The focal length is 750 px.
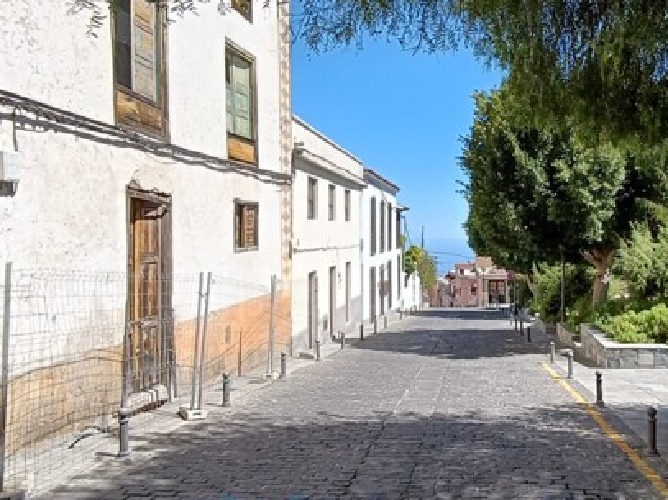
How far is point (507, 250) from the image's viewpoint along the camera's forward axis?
842 inches

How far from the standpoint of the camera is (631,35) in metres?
5.55

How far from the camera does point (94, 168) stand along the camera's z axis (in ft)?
31.8

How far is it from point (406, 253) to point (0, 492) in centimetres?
4534

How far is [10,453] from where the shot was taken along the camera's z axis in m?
7.96

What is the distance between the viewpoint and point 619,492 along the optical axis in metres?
6.23

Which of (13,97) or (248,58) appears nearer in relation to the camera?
(13,97)

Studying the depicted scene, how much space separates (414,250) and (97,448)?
156 ft

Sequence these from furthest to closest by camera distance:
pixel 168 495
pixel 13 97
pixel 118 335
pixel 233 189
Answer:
pixel 233 189, pixel 118 335, pixel 13 97, pixel 168 495

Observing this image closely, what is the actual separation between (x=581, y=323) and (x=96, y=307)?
14279 mm

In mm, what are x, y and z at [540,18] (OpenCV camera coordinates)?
(1701, -1906, 5979)

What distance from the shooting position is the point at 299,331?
19.9m

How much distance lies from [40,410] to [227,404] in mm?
3113

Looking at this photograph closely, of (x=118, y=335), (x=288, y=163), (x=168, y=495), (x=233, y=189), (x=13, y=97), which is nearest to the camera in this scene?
(x=168, y=495)

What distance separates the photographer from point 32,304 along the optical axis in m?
8.42

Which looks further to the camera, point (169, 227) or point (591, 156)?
point (591, 156)

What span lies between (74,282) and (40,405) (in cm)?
146

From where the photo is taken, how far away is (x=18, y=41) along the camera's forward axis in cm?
815

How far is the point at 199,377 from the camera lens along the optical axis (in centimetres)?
1096

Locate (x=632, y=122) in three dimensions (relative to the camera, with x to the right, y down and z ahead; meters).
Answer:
(2.82, -1.21, 6.77)

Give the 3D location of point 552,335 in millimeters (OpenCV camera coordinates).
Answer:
(6834, 2676, 22938)

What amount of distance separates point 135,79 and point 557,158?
39.5ft

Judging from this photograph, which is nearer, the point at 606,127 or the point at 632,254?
the point at 606,127
